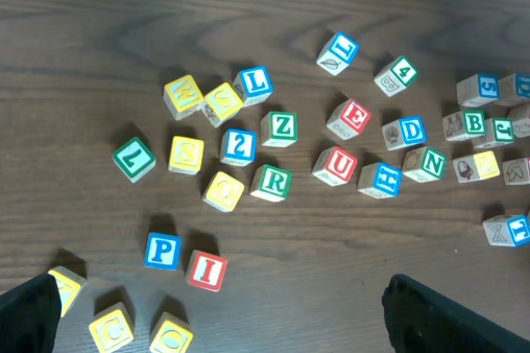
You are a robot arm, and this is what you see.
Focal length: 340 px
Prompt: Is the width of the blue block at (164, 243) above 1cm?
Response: Yes.

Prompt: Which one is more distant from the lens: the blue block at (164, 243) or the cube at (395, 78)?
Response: That would be the cube.

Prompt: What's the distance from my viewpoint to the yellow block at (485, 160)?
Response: Estimated at 39.6cm.

